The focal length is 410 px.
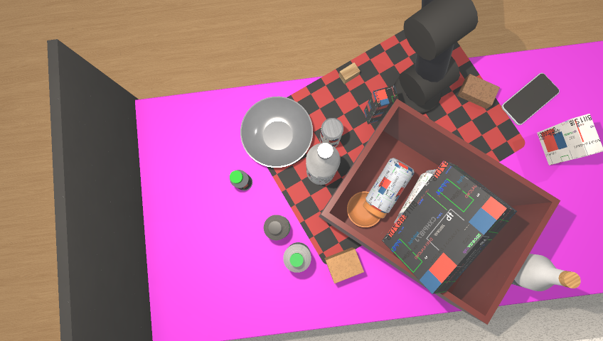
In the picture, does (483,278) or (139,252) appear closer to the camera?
(483,278)

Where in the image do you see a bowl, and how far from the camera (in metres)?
(360,212), 1.073 metres

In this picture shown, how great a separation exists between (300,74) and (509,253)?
1375 mm

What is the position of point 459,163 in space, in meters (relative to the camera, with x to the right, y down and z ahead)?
(0.376, -0.018, 0.977)

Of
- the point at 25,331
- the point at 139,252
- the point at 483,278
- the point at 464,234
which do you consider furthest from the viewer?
the point at 25,331

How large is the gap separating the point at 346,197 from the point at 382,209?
123mm

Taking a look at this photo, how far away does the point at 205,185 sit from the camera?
3.596 feet

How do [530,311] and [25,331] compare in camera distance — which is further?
[25,331]

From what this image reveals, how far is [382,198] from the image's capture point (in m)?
0.983

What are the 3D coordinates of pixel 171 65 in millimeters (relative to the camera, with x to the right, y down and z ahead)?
(-641, -522, 2032)

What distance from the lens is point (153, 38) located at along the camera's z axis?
6.733 feet

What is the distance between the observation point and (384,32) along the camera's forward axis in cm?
203.6

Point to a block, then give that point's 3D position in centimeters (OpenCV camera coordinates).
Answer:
(349, 73), at (12.8, -25.9, 109.6)

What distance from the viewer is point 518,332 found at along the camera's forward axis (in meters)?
0.971

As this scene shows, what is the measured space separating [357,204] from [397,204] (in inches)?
4.12

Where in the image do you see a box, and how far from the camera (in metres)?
(344,265), 0.993 metres

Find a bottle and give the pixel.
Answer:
[240,180]

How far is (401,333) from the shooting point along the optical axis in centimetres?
108.0

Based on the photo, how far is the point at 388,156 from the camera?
43.10 inches

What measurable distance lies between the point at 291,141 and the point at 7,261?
64.99 inches

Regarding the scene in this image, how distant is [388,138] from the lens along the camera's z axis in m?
1.101
